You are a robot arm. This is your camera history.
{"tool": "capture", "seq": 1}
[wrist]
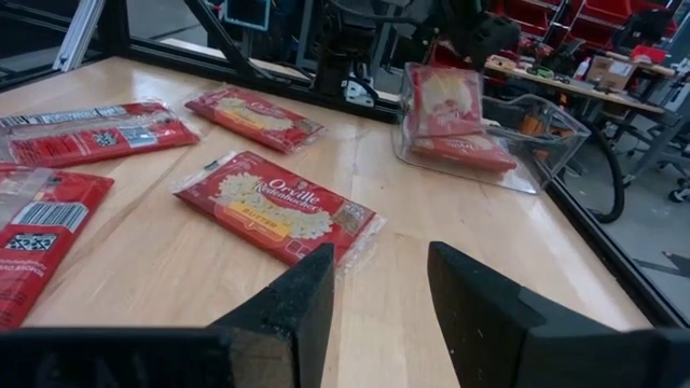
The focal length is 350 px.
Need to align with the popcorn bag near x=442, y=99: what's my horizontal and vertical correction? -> 0.118 m to the right and 0.012 m up
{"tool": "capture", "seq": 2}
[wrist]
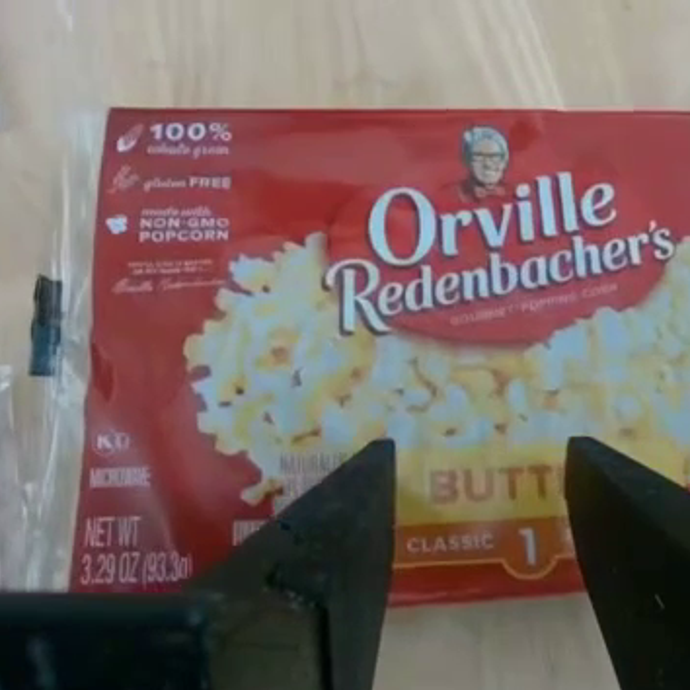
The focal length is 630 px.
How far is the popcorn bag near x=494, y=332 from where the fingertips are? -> Around 0.027 m
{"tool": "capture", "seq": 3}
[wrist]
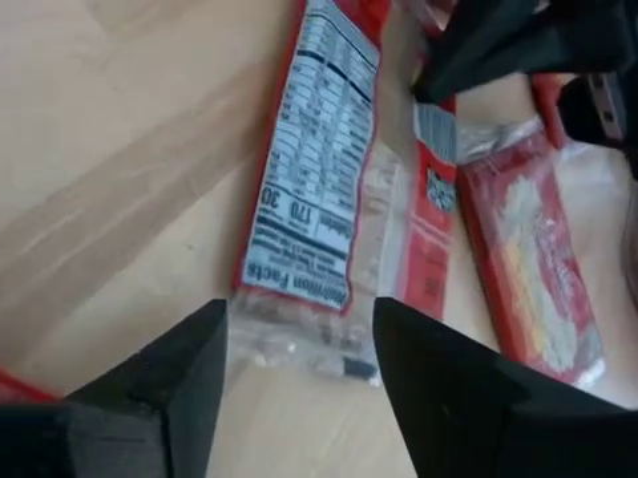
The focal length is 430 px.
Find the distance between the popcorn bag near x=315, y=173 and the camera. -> Around 0.148 m
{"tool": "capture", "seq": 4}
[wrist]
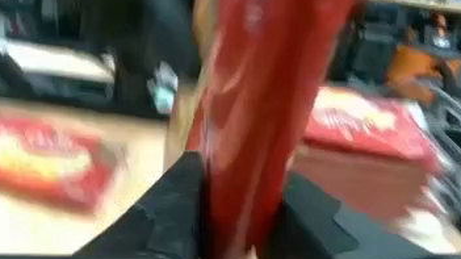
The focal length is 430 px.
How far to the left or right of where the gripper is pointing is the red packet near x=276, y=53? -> 0.004 m to the right
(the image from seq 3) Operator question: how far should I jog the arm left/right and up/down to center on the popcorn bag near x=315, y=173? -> 0.009 m to the right and 0.025 m up
